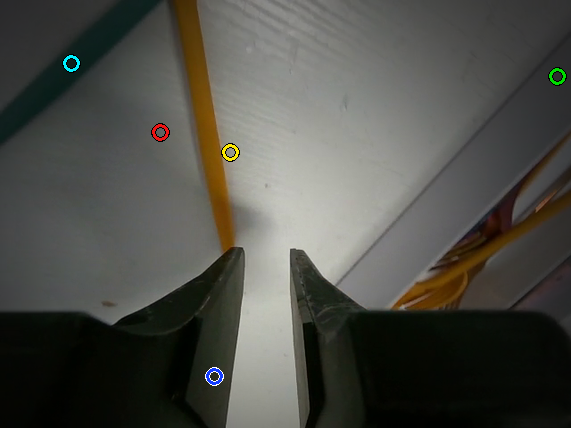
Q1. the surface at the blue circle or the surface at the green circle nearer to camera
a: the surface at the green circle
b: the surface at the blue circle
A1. b: the surface at the blue circle

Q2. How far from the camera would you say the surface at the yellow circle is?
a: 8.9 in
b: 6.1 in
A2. b: 6.1 in

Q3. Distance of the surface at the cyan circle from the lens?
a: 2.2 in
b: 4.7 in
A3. b: 4.7 in

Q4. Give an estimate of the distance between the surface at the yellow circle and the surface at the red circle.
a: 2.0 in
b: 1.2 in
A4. b: 1.2 in

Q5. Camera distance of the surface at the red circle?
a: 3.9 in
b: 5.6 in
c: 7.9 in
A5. b: 5.6 in

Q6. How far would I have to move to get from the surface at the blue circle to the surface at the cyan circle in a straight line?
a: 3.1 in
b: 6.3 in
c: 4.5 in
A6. c: 4.5 in

